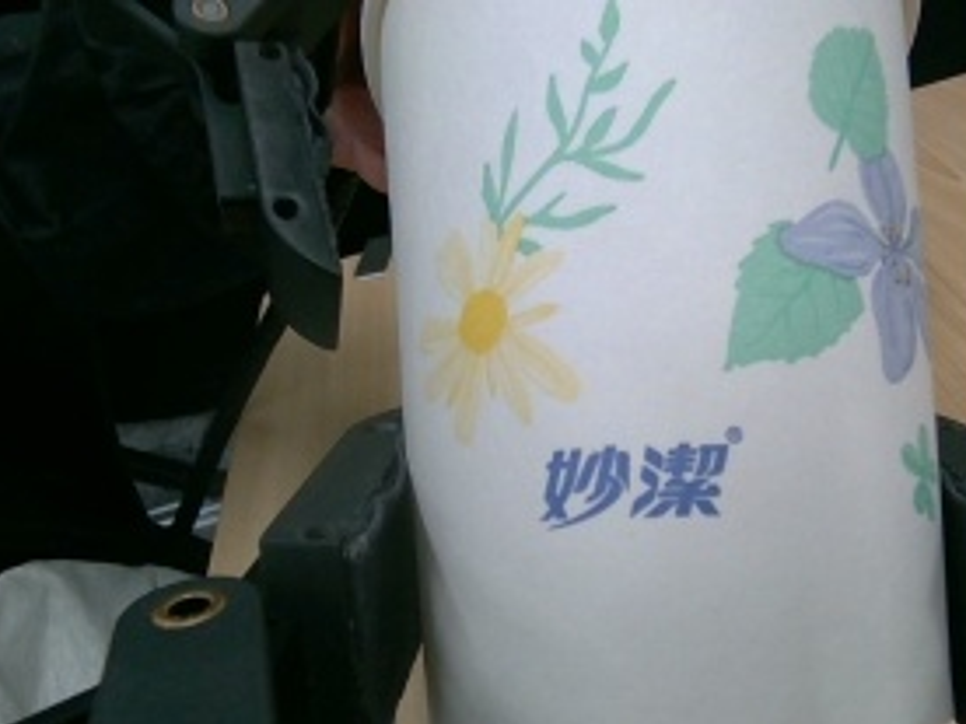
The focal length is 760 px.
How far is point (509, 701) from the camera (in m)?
0.07
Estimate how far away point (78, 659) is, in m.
0.28
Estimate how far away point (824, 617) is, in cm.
6.7
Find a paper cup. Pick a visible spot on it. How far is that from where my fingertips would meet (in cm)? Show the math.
Where the fingertips would meet: pixel (650, 463), depth: about 11.2 cm
Paper cup: pixel (656, 222), depth: about 6.6 cm
Ahead = object depth - fingertip depth = 6.6 - 11.2 = -4.6 cm
Right of the fingertips: about -0.3 cm
Down from the fingertips: about -2.4 cm
Distance = sqrt(ahead^2 + right^2 + down^2) = sqrt((-4.6)^2 + (-0.3)^2 + (-2.4)^2) = 5.2 cm
